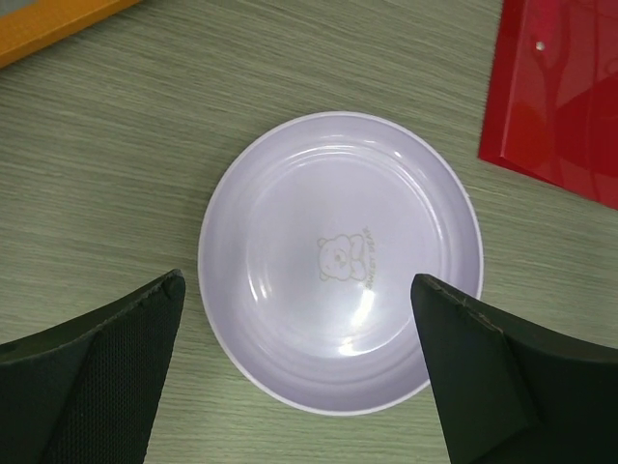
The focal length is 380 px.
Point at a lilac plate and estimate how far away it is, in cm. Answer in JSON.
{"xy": [338, 207], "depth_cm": 27.0}
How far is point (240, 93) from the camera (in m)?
0.26
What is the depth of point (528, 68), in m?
0.32
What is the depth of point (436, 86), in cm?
30.5
